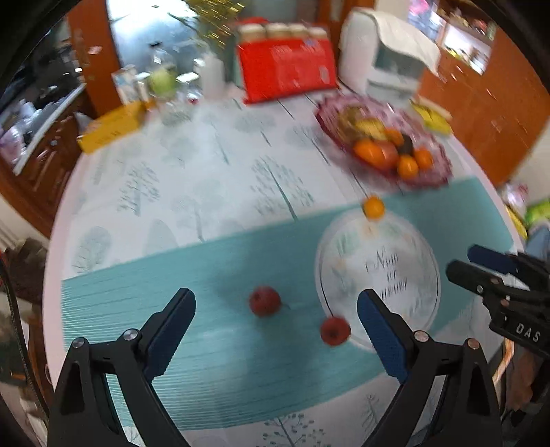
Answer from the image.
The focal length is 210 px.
- estimated depth of the spot at pixel (105, 155): 0.354 m
- estimated depth of the plate at (395, 241): 0.273 m
- estimated depth of the spot at pixel (283, 392): 0.180 m
- estimated depth of the spot at pixel (106, 307): 0.208 m
- estimated depth of the spot at pixel (139, 338): 0.064 m
